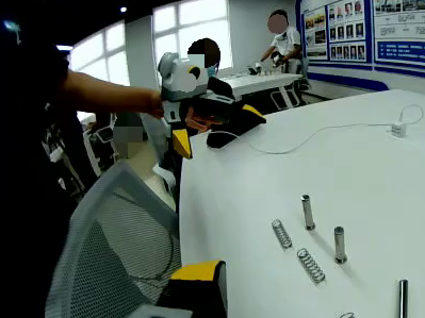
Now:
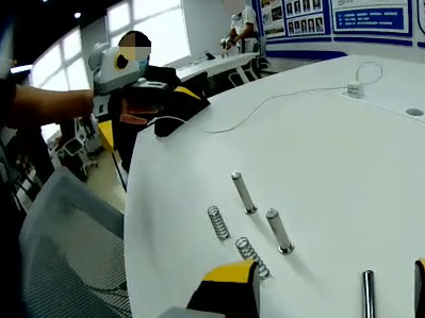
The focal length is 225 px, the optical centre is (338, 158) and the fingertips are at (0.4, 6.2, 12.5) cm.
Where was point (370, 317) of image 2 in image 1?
[402, 313]
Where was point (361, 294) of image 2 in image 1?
[397, 296]
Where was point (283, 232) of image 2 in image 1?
[343, 246]
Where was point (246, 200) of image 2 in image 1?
[308, 218]
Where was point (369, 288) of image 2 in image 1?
[403, 292]
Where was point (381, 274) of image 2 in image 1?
[414, 283]
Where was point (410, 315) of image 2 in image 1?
out of view
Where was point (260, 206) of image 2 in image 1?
[319, 224]
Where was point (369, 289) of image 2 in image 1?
[403, 293]
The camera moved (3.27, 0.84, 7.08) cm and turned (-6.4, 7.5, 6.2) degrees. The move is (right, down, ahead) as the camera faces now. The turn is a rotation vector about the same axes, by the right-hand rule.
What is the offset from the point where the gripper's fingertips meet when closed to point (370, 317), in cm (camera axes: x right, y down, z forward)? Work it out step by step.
Match in image 1: (402, 313)
Lens distortion: too large to triangulate
Depth ≈ 14.1 cm
Right of the camera ≈ 2.4 cm
Down from the camera ≈ 12.3 cm
Offset = (right, down, depth) - fingertips = (2.4, 12.3, 14.1) - (0.4, 6.2, 12.5) = (2.0, 6.1, 1.6) cm
Between the fingers? no
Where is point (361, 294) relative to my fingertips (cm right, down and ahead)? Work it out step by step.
Match in image 1: (397, 296)
Lens distortion: too large to triangulate
Depth ≈ 16.9 cm
Right of the camera ≈ 2.0 cm
Down from the camera ≈ 11.7 cm
Offset = (right, down, depth) - fingertips = (2.0, 11.7, 16.9) - (0.4, 6.2, 12.5) = (1.6, 5.5, 4.4) cm
Between the fingers? no
